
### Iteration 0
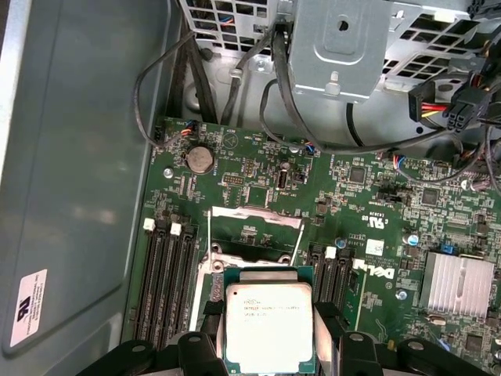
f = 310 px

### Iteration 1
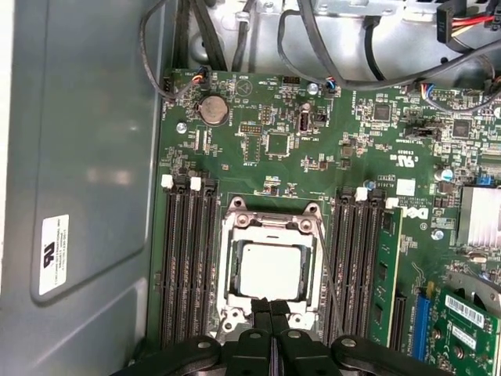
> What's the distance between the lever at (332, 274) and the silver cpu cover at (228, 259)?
3.1 inches
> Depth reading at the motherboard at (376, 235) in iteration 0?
9.4 inches
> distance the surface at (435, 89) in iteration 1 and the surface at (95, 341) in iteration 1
10.9 inches
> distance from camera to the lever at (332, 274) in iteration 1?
9.0 inches
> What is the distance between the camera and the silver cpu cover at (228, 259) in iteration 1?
9.1 inches
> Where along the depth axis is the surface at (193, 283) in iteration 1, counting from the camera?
9.1 inches
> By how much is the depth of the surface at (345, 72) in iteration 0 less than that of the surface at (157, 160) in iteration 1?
2.9 inches
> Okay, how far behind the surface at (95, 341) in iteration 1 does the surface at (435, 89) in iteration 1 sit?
2.1 inches
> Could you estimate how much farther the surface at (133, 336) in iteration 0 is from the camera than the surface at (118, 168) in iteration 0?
1.6 inches
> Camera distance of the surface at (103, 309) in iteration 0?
8.3 inches
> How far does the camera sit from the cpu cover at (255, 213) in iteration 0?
9.5 inches
